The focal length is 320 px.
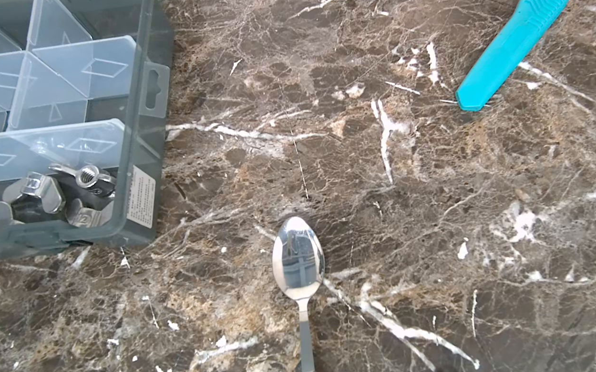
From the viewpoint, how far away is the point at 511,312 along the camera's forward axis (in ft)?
0.62

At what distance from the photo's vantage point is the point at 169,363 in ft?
0.72

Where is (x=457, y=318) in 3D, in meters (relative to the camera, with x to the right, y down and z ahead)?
(0.104, 0.082, 0.195)

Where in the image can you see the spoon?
[298,260]

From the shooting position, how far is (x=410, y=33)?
11.08 inches

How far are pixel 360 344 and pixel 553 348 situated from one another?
0.12 meters

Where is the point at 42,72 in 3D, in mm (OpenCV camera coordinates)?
(-183, -76, 264)

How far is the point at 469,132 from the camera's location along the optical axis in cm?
23.9

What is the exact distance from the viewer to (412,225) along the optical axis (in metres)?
0.22

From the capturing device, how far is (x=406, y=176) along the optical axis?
9.29 inches

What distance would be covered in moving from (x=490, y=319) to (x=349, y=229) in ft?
0.35

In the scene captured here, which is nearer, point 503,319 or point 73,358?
point 503,319

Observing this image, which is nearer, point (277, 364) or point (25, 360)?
point (277, 364)

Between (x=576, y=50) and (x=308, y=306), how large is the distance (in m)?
0.29

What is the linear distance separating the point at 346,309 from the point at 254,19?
0.26 metres

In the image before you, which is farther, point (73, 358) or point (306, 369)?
point (73, 358)

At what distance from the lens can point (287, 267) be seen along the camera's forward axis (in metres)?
0.20

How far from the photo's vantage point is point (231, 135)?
27.5 centimetres
